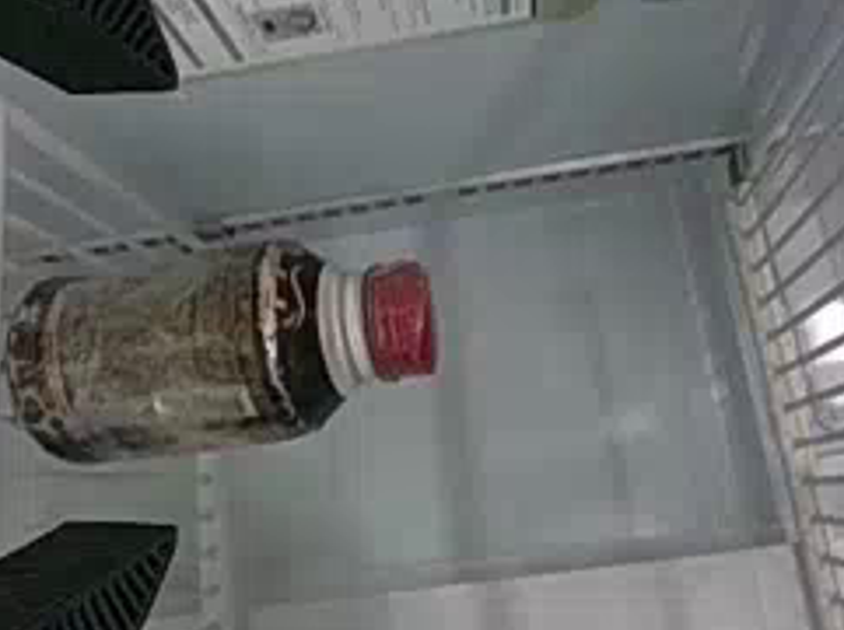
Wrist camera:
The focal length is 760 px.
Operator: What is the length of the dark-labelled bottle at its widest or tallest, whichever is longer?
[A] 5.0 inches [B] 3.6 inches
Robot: A
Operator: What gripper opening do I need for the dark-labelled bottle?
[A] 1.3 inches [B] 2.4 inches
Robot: B
